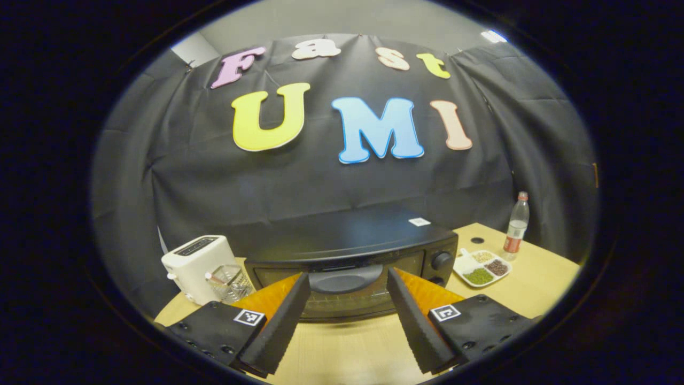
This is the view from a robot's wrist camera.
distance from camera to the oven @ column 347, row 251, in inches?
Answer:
about 9.8 inches
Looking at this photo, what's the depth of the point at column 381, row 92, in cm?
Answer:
about 64.1 centimeters
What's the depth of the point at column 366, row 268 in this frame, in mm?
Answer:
about 228 millimeters
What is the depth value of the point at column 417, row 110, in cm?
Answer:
about 66.1 centimeters
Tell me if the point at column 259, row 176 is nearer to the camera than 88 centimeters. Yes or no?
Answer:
yes
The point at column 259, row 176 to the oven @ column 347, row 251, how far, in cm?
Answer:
about 50.1 centimeters
